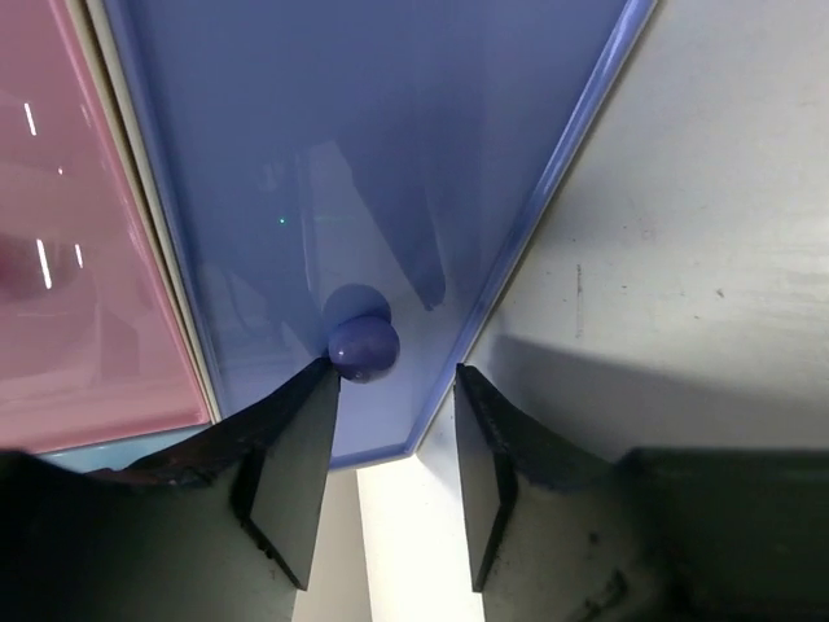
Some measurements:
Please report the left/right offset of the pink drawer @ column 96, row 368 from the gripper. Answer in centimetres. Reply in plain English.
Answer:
The left/right displacement of the pink drawer @ column 96, row 368 relative to the tool tip is 6.8 cm to the left.
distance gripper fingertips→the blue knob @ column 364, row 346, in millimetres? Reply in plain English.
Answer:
From the fingertips, the distance to the blue knob @ column 364, row 346 comes to 23 mm.
